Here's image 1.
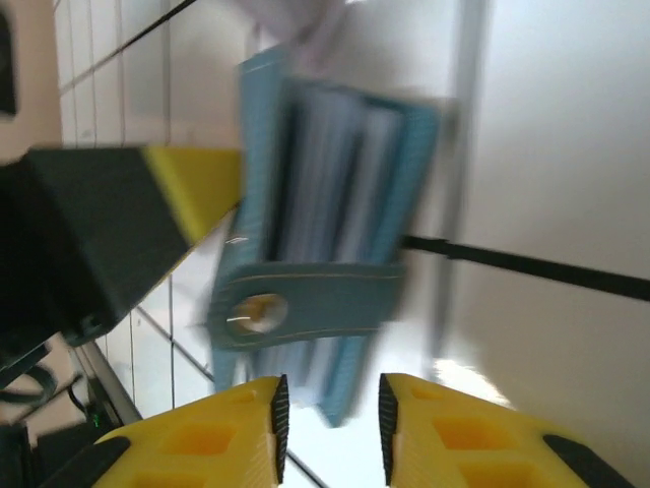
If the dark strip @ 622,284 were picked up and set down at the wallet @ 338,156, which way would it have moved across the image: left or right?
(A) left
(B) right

A

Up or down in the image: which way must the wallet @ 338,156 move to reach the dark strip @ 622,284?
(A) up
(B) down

B

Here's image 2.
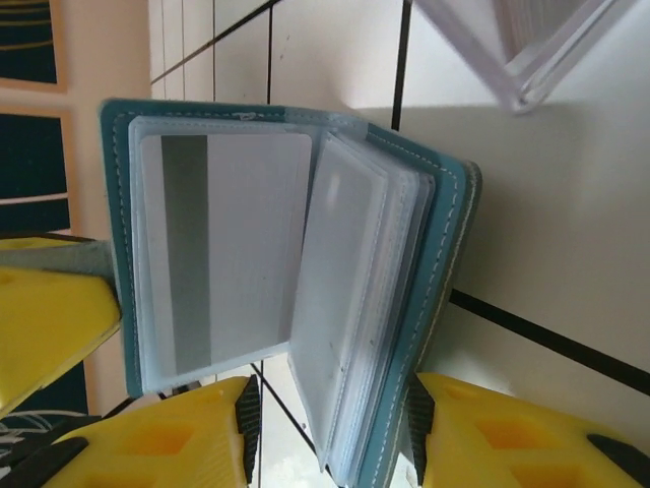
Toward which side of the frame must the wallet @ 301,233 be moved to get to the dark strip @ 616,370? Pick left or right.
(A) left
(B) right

B

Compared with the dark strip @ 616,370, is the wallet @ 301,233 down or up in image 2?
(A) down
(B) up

B

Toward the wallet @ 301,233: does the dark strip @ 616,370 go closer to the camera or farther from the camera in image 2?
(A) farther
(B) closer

A

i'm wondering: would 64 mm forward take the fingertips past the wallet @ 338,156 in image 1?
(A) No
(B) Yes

B

